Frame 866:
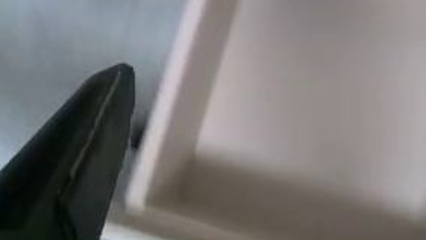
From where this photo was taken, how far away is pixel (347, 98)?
61.1cm.
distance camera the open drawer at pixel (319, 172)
61.2cm.
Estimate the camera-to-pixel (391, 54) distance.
59.7cm.
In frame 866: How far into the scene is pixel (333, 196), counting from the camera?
60.6cm.
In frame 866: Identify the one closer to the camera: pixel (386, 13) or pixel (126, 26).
Pixel (386, 13).
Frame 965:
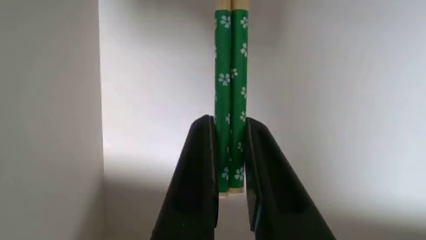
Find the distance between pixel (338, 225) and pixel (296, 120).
10.8cm.
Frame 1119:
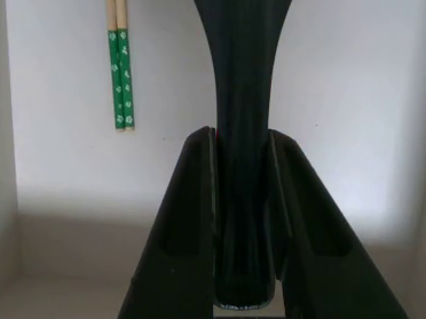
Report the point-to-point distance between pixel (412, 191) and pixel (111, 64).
25.0cm.
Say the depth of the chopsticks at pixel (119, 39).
28.5cm.
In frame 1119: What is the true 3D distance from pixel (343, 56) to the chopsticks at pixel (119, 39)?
16.9cm.
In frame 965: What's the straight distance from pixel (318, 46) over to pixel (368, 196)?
13.0cm.
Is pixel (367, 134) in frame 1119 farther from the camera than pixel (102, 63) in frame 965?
Yes.
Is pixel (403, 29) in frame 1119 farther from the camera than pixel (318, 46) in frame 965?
Yes.
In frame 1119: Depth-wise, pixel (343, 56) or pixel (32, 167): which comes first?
Pixel (343, 56).
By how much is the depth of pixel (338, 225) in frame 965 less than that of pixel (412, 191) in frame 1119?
4.1cm.
